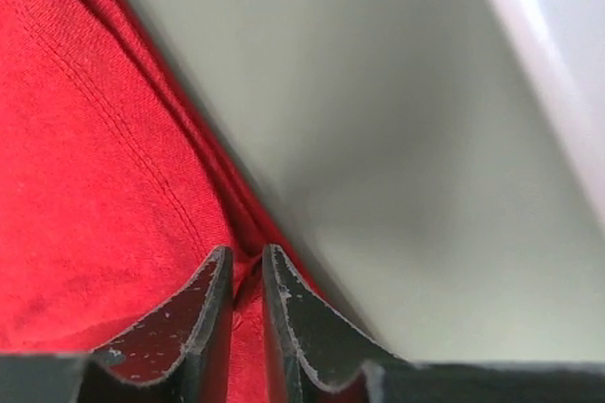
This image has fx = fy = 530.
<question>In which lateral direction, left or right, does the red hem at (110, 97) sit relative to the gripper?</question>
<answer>left</answer>
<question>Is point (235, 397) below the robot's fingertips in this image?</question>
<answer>yes</answer>
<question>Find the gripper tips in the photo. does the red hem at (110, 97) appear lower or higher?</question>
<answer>higher</answer>
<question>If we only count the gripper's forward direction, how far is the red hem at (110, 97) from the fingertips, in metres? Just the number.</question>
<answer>0.045</answer>
